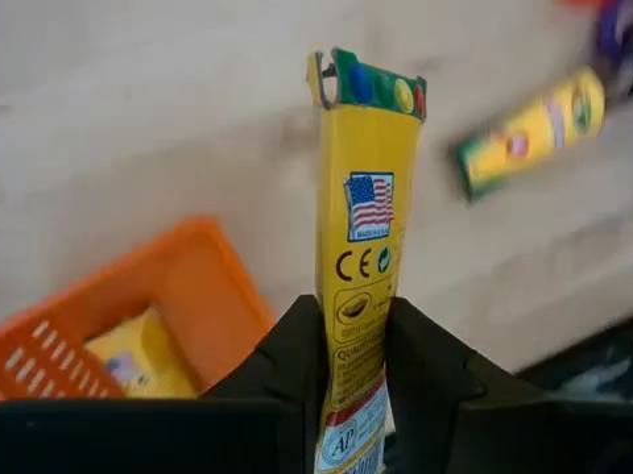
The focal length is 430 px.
Is the crayon packet at x=365, y=224 out past 32 millimetres from the camera? Answer: yep
What's the straight distance from the crayon packet at x=365, y=224 over to the orange basket at x=197, y=282 in mm? Answer: about 188 millimetres
How far is the yellow packet at x=131, y=373 from me, looking through this camera in mm? Answer: about 217 millimetres
